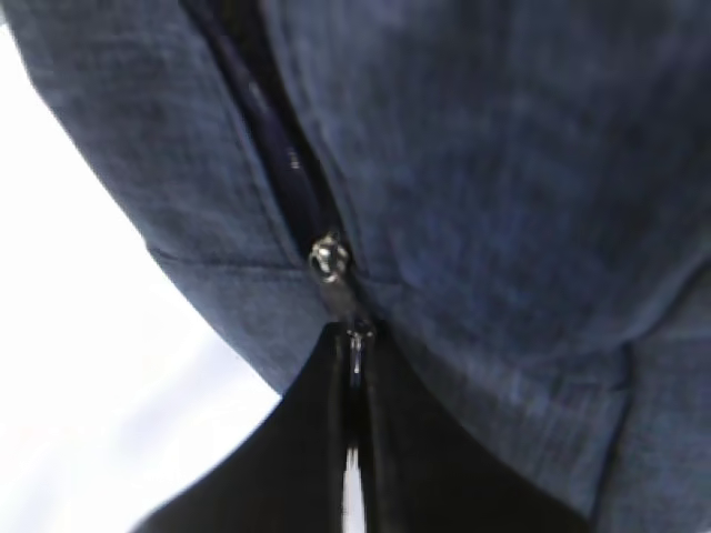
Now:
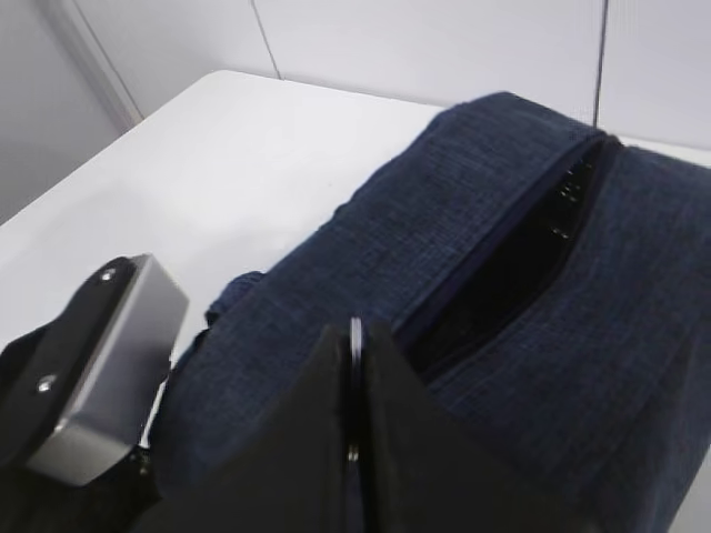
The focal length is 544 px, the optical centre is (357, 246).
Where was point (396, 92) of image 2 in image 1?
out of view
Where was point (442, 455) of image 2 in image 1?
on the gripper
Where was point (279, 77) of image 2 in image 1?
out of view
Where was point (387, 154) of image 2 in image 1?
out of view
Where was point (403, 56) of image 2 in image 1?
out of view
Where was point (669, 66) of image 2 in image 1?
out of view
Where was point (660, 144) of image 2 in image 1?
out of view
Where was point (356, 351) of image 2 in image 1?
on the gripper
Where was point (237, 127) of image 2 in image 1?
out of view
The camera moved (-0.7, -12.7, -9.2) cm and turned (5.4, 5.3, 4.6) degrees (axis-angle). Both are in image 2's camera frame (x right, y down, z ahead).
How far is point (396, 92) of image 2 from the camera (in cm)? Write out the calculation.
Match in image 1: out of view, so can't triangulate
Depth ≈ 60.2 cm
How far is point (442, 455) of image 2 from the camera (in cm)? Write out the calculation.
Match in image 1: it moves with the camera, so can't triangulate
Depth ≈ 7.2 cm
